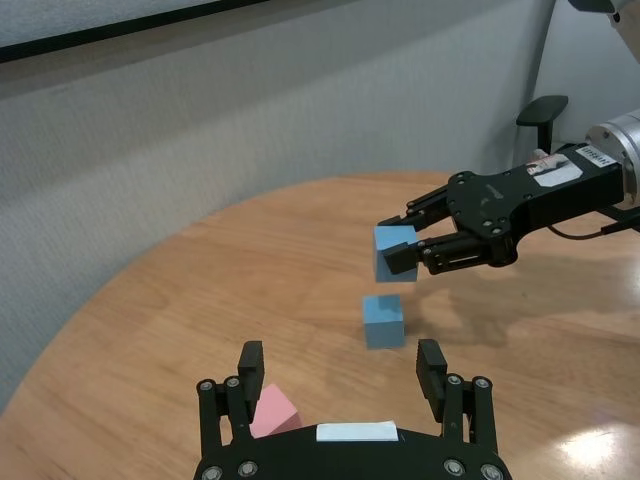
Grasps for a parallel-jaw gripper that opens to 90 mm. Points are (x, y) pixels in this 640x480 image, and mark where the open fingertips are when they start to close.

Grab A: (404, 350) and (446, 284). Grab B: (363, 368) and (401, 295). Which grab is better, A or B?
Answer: B

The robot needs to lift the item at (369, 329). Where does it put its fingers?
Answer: [[353, 330], [417, 327]]

